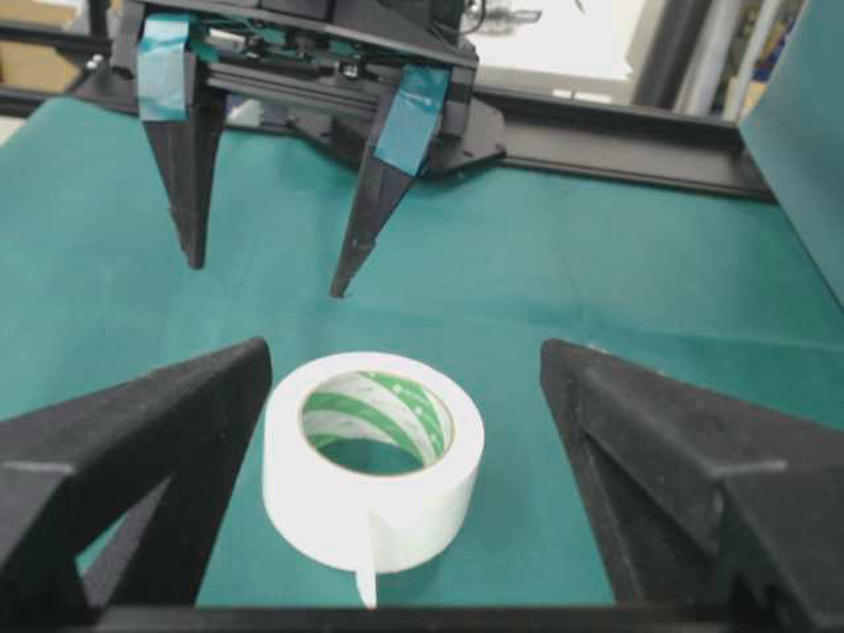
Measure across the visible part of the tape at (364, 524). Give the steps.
Actual size: about 12.1 cm
Edges: (297, 547), (438, 372)
Size in pixels = sqrt((438 - 297)^2 + (547 - 372)^2) = 225 px
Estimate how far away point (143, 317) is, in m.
0.558
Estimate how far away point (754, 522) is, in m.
0.076
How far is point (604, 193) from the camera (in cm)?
81.4
